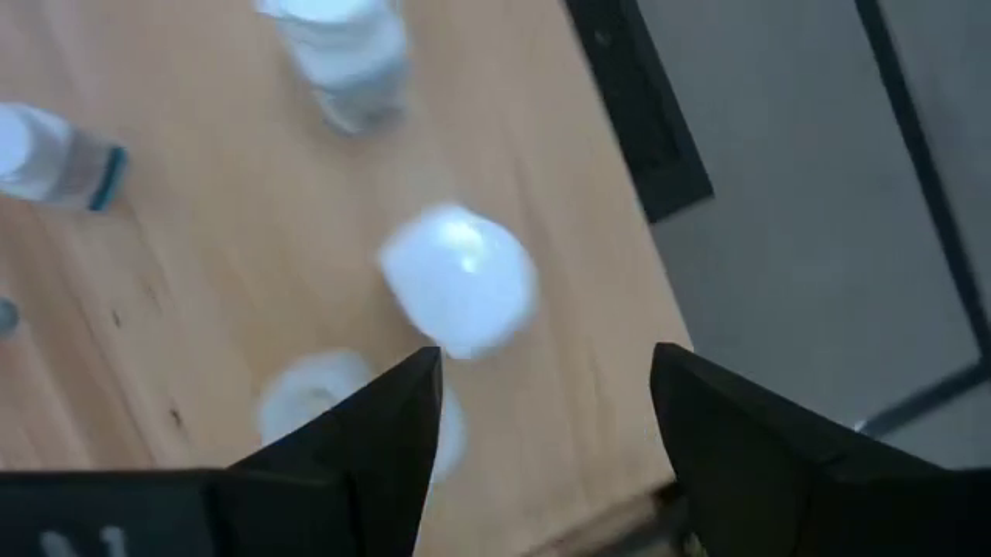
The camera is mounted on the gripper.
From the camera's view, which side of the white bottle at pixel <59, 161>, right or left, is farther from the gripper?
left

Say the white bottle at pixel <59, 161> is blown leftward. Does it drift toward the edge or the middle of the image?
the edge

